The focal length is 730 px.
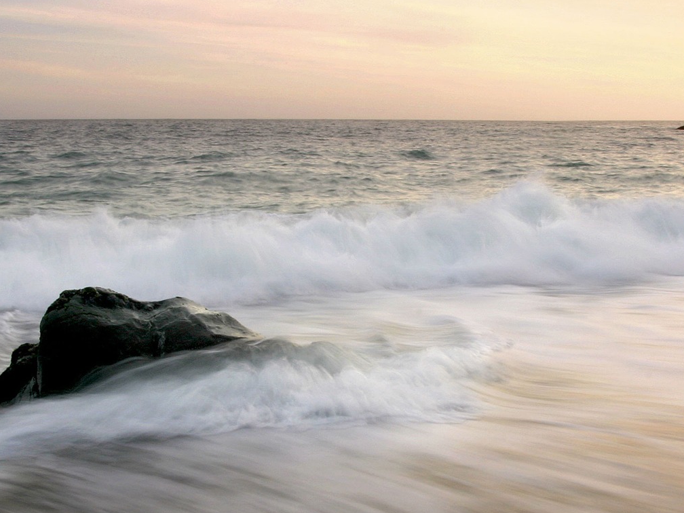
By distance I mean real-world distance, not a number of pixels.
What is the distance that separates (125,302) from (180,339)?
1.41 feet

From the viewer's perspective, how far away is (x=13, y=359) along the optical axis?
4.00 meters

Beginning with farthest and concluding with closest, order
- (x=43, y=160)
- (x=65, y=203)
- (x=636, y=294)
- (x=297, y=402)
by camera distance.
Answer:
(x=43, y=160) → (x=65, y=203) → (x=636, y=294) → (x=297, y=402)

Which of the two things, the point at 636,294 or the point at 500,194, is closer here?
the point at 636,294

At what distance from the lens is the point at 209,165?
18.4m

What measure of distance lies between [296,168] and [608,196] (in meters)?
7.67

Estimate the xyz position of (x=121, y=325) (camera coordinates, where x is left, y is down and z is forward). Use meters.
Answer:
(1.17, 0.37, 3.89)

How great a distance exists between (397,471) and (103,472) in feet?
3.77

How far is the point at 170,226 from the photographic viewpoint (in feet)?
29.2

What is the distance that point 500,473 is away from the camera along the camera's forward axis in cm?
277

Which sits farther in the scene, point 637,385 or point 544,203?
point 544,203

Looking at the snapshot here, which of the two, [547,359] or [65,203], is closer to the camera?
[547,359]

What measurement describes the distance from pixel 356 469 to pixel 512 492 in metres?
0.61

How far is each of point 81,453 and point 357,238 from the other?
5572 mm

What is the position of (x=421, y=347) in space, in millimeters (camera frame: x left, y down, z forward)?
(-510, 583, 4644)

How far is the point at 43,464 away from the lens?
114 inches

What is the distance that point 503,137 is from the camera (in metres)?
43.4

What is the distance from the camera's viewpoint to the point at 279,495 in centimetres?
264

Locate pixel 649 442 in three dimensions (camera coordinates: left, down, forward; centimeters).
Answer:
(-131, 79, 304)

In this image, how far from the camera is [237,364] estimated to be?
11.9 feet

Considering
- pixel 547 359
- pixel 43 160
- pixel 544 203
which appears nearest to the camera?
pixel 547 359

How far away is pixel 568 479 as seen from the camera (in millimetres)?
2712

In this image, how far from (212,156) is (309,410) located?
18.9 m
